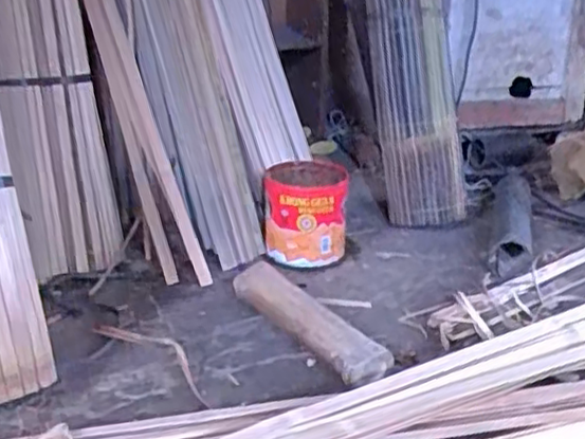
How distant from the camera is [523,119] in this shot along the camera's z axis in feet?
5.848

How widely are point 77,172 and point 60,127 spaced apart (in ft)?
0.437

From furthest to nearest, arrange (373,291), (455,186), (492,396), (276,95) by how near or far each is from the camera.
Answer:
(276,95), (455,186), (373,291), (492,396)

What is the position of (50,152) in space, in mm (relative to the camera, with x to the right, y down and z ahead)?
(-493, -136, 1488)

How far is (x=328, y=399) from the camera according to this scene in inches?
34.87

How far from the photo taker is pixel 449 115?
1365mm

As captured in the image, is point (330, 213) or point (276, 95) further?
point (276, 95)

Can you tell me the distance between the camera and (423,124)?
4.657 feet

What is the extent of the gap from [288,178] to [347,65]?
501 millimetres

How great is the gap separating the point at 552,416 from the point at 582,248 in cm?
53.7

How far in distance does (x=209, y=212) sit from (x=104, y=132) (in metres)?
0.291

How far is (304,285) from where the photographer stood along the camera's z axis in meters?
1.271

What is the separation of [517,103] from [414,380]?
1.046 metres

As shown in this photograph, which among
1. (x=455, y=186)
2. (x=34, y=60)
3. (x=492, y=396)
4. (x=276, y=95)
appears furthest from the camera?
(x=276, y=95)

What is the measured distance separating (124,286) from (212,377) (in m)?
0.349

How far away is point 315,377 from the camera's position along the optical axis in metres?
1.035

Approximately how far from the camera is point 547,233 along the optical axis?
4.806 feet

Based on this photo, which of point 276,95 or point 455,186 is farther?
point 276,95

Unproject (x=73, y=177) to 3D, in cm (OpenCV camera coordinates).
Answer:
(-46.6, -9.0, 155.6)

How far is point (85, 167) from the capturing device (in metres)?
1.562

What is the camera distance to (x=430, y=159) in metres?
1.414

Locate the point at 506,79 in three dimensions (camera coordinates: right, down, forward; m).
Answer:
(0.510, -0.333, 1.725)

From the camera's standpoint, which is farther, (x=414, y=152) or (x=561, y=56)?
(x=561, y=56)
